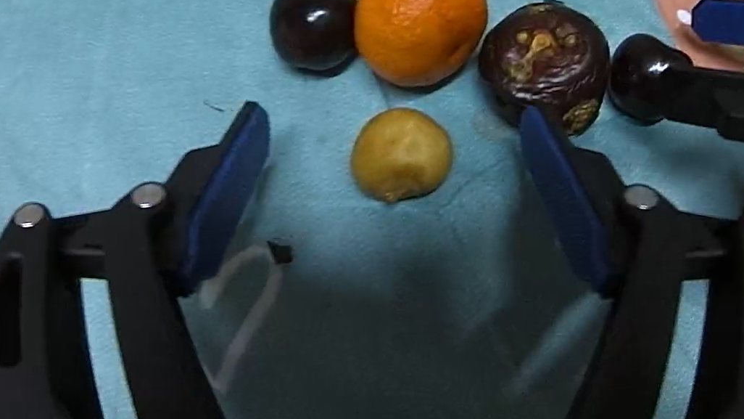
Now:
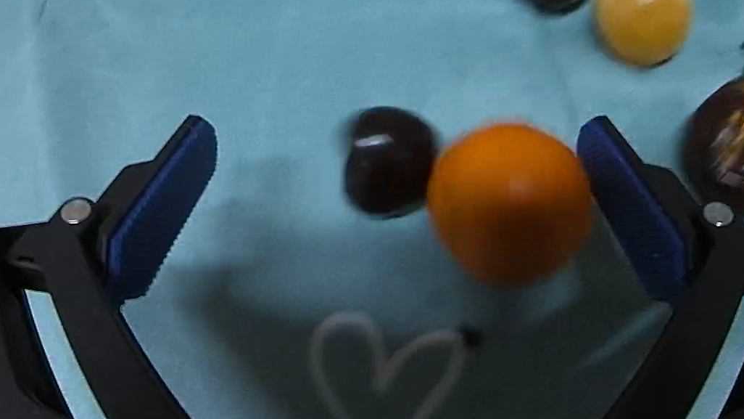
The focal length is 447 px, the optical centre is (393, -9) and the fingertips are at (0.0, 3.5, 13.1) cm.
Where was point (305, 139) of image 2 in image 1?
[132, 85]
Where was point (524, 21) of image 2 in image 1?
out of view
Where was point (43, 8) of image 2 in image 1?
out of view
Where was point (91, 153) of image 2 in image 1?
out of view
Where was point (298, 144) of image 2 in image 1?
[126, 90]
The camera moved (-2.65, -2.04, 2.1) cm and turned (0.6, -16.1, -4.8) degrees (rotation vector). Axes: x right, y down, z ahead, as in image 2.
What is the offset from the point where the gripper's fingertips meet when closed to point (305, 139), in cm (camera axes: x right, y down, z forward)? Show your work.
In image 1: (132, 85)
Lens distortion: significant, but it mostly cancels in the depth
With the camera's turn undone = (132, 85) rotated by (-0.6, 16.1, 4.8) degrees = (274, 64)
Shift in y = 64 - 139 = -75 px
Pixels from centre = 64 - (-9) = 73 px
Depth = (focal length * move down - pixels from centre * move ahead) / shift = (447 * (-2.04) - 73 * 2.1) / (-75) = (-911.88 - 153.3) / (-75) = -1065.18 / (-75) = 14.2 cm
Right of the camera ≈ -2.9 cm
Down from the camera ≈ 4.9 cm
From the fingertips = (right, down, depth) - fingertips = (-2.9, 4.9, 14.2) - (0.0, 3.5, 13.1) = (-2.9, 1.4, 1.1) cm
Between the fingers? maybe
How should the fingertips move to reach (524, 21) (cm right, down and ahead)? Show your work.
In image 1: out of view, so can't triangulate
Estimated depth ≈ 16.8 cm
Right of the camera ≈ 5.1 cm
Down from the camera ≈ 1.2 cm
From the fingertips = (right, down, depth) - fingertips = (5.1, 1.2, 16.8) - (0.0, 3.5, 13.1) = (5.1, -2.3, 3.7) cm
Between the fingers? no
